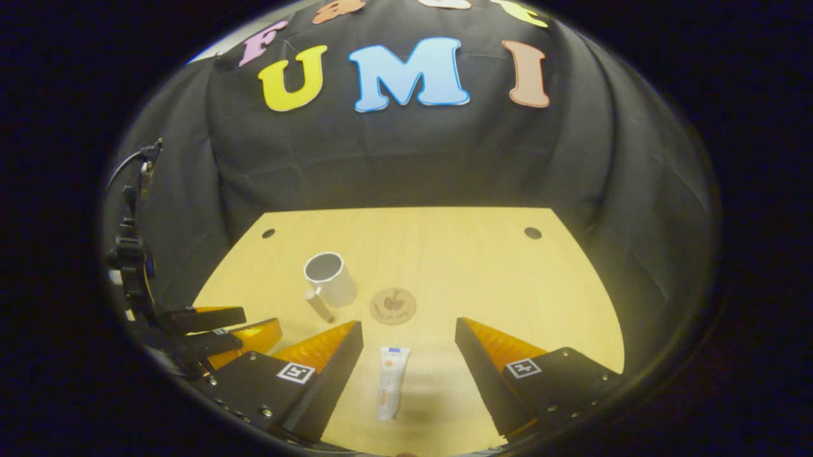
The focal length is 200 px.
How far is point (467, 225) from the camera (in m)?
0.578
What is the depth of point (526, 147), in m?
0.600
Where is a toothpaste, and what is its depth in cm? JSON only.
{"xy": [390, 383], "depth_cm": 23.1}
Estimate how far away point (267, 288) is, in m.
0.388
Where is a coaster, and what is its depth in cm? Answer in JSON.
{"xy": [393, 306], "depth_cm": 35.4}
